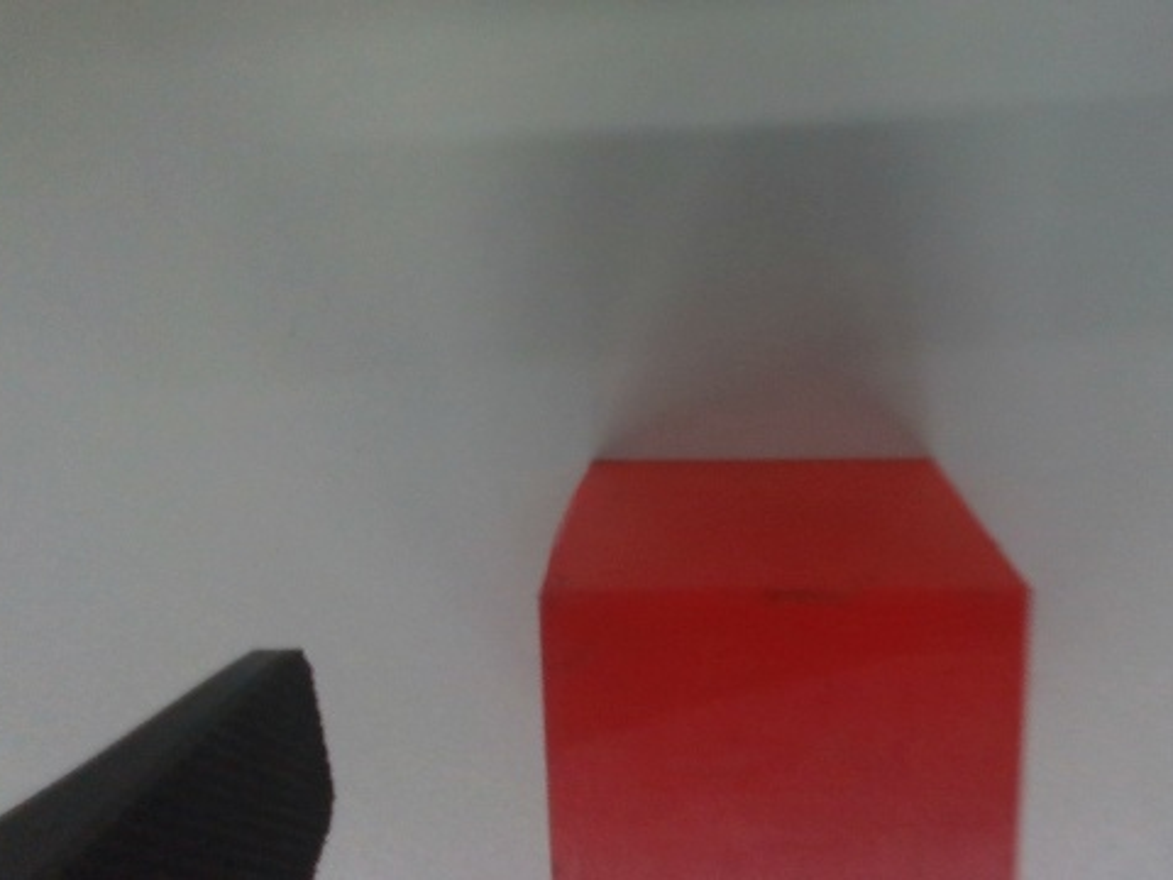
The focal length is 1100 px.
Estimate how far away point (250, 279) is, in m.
0.149
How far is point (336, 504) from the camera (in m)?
0.156
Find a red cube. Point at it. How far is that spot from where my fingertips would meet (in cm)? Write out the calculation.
Where the fingertips would meet: at (753, 711), depth ≈ 11.9 cm
Red cube: at (778, 661), depth ≈ 10.8 cm
Ahead = object depth - fingertip depth = 10.8 - 11.9 = -1.1 cm
Right of the fingertips ≈ 0.2 cm
Down from the fingertips ≈ -0.7 cm
Straight-line distance = √(ahead² + right² + down²) = √((-1.1)² + 0.2² + (-0.7)²) = 1.3 cm
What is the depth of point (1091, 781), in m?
0.165
